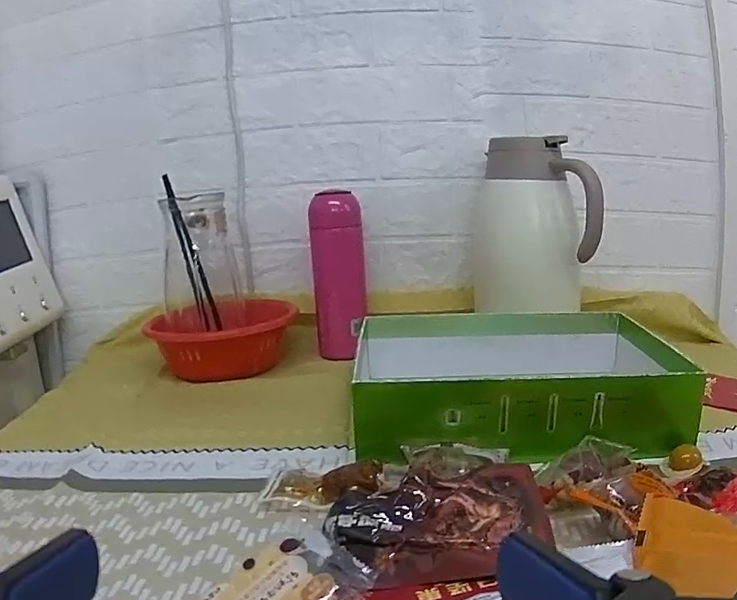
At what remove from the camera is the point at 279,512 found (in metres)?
0.393

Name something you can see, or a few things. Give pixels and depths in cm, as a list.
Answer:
- orange bowl (218, 337): 63.6 cm
- white thermos jug (532, 235): 67.9 cm
- pink bottle (337, 276): 72.6 cm
- dark dried-meat bag (429, 514): 33.1 cm

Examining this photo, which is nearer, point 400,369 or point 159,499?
point 159,499

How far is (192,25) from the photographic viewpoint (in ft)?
2.457

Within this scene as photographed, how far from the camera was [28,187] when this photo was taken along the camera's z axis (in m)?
0.777

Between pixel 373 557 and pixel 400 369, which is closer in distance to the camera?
pixel 373 557

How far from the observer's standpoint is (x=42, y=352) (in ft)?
2.741

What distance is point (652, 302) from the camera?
784 millimetres

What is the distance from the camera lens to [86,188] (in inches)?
31.28

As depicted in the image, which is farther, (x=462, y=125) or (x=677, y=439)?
(x=462, y=125)

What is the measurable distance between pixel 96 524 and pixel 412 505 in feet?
0.722

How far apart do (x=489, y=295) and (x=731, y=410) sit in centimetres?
31.1

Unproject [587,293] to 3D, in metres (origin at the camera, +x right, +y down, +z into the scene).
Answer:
(0.298, -0.015, 0.803)

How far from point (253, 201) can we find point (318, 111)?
14.8cm

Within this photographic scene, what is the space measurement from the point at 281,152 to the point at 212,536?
1.780 feet

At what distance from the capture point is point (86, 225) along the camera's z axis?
0.805 meters

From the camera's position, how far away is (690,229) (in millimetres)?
791

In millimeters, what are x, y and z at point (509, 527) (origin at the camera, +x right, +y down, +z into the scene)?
(79, 122, 314)
